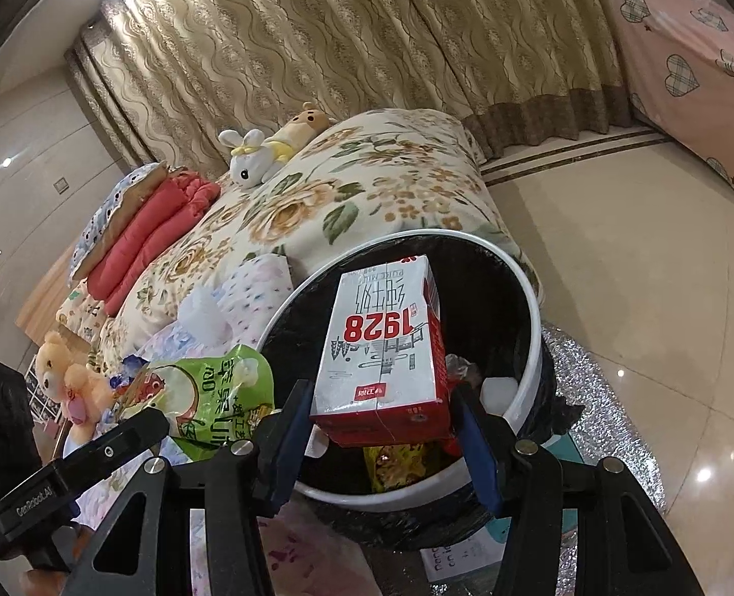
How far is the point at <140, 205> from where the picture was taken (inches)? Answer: In this image, the depth of the point at <140, 205> is roughly 31.8 in.
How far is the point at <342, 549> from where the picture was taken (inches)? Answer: In this image, the depth of the point at <342, 549> is roughly 7.0 in.
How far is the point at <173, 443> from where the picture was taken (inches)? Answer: In this image, the depth of the point at <173, 443> is roughly 10.5 in.
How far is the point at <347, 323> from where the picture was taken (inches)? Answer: In this image, the depth of the point at <347, 323> is roughly 5.1 in.
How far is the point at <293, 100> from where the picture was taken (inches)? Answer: In this image, the depth of the point at <293, 100> is roughly 49.4 in.
